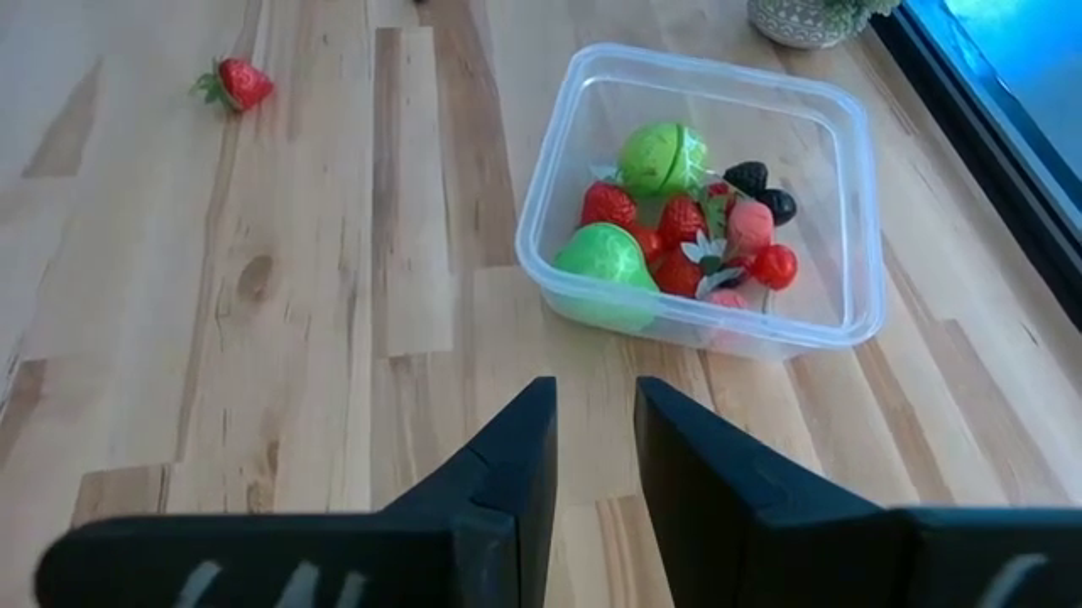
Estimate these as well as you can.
- In this image, is the toy produce at 663,152 narrower than 4 centimeters? (Y/N)
= N.
- Quick one: depth of the red berry at 775,267 in cm? Digits only.
= 30.8
- What would you say the width of the strawberry at 234,85 is in cm? Digits only.
= 3.3
- Looking at the picture, what's the actual width of the red berry at 775,267 in cm? Digits only.
= 2.2
- How distant is the strawberry at 234,85 from the red berry at 775,267 in cm? Digits only.
= 35.1
